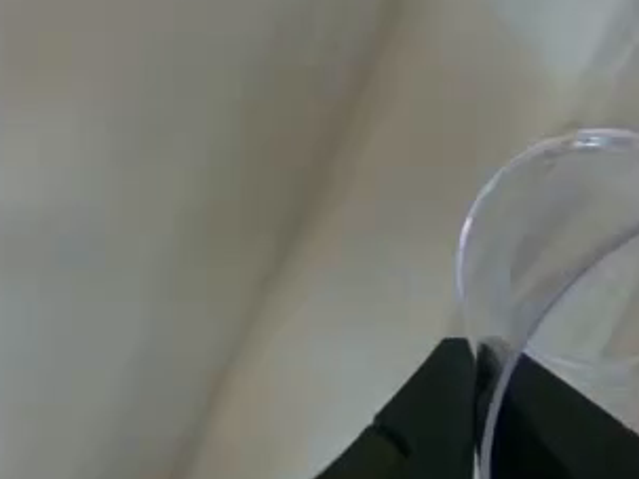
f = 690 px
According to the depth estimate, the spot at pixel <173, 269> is 0.200 m from the camera.
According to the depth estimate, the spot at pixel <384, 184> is 0.188 m from the camera.
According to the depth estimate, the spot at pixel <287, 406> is 0.205 m from the camera.
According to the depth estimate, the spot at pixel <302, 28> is 0.181 m from the camera.
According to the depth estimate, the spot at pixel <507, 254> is 0.188 m from the camera.
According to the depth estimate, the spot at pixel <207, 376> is 0.206 m from the camera.
